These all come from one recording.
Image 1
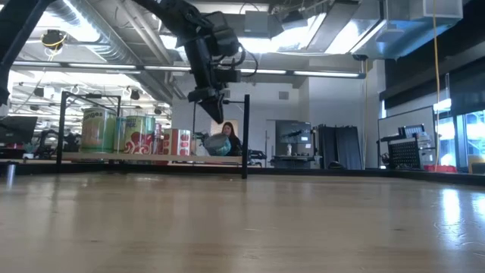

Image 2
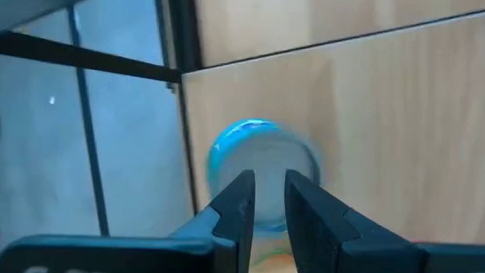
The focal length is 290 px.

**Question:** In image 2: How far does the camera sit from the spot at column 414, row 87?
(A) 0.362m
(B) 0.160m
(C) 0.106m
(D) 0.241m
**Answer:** B

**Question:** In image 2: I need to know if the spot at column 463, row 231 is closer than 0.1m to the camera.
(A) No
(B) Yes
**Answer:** A

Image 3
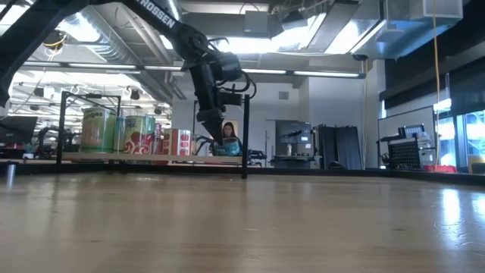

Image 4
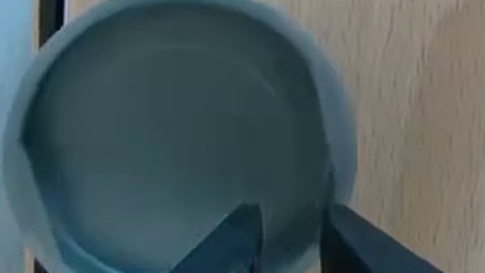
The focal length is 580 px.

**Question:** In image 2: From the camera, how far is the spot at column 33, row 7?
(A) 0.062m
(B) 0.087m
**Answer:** B

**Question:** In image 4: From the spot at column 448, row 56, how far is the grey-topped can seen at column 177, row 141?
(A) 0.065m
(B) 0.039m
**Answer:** A

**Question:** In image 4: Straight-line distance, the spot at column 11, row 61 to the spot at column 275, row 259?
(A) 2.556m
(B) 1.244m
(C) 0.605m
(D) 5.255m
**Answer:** B

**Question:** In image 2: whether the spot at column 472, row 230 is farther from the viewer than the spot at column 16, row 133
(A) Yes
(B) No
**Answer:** B

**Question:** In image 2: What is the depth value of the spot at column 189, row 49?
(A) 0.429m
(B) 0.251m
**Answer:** B

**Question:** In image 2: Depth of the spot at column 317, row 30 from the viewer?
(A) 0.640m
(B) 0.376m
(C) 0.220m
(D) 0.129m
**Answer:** C

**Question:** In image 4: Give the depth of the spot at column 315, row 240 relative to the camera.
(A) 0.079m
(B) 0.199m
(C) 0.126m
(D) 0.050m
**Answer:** C

